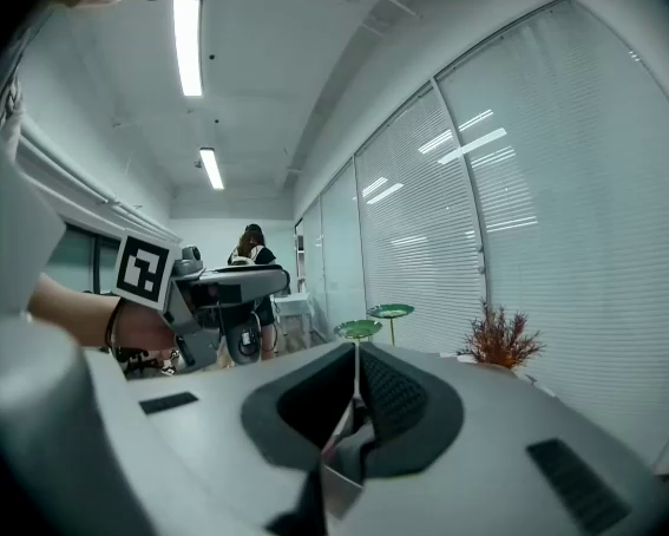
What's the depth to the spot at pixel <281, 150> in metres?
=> 2.89
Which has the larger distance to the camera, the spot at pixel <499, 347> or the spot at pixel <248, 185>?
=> spot at pixel <248, 185>
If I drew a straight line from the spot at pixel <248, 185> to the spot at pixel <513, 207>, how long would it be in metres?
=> 4.88
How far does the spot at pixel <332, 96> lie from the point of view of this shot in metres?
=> 1.83
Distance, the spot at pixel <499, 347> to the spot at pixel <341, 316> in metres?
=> 1.96
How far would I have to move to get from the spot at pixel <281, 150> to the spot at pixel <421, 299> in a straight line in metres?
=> 3.39
